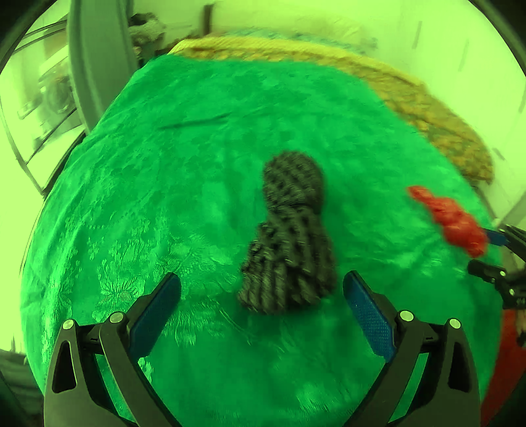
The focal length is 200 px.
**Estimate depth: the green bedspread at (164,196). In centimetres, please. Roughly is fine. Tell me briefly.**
Around 16 cm.

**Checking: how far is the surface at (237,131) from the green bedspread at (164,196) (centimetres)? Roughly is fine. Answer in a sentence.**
That's roughly 12 cm.

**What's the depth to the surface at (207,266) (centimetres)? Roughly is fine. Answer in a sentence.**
I'd say 13 cm.

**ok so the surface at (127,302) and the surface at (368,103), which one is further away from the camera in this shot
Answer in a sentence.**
I'd go with the surface at (368,103).

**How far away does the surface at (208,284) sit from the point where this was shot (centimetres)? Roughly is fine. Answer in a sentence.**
It's 12 cm away.

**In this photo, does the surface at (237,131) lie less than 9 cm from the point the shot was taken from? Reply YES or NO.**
NO.

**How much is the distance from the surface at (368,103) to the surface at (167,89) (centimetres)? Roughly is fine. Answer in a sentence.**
The distance is about 44 cm.

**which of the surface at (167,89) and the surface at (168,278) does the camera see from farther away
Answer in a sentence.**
The surface at (167,89) lies farther out.

